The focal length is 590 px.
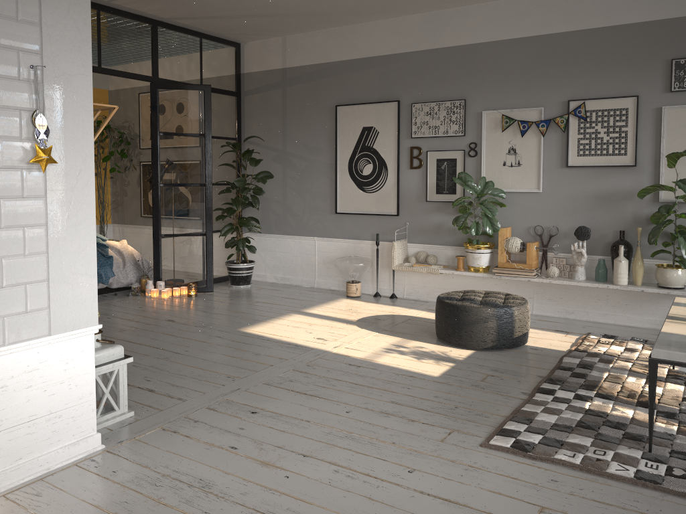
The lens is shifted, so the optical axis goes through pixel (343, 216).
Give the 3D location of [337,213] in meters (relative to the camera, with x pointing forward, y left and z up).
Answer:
(6.80, 0.06, 0.03)

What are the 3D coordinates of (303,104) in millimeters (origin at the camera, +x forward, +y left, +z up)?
(7028, 473, 1327)

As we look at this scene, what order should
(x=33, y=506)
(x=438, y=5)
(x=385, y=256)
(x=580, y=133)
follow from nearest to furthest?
1. (x=33, y=506)
2. (x=580, y=133)
3. (x=438, y=5)
4. (x=385, y=256)

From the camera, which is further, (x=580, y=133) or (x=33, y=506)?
(x=580, y=133)

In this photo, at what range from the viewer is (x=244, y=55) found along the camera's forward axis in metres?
7.48

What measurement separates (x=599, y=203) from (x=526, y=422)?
9.43 ft

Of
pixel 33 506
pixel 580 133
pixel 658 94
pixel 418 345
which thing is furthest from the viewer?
pixel 580 133

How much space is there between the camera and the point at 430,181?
20.2 feet

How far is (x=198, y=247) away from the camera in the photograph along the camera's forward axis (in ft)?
21.7

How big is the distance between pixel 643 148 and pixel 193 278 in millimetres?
4686

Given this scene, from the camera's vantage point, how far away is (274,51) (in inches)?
284

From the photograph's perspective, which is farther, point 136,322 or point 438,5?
point 438,5

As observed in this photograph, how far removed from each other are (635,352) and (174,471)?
11.0ft

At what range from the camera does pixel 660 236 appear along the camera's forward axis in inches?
199

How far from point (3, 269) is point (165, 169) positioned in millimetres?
4196

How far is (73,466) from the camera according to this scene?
8.64 feet

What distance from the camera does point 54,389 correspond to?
2611 millimetres

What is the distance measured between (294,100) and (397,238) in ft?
6.95

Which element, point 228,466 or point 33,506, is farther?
point 228,466

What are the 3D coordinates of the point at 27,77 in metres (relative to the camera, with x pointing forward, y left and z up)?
(2.44, 1.30, 0.57)

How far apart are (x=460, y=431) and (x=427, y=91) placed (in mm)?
3961

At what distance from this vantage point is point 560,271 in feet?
17.8

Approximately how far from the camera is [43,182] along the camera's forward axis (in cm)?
251
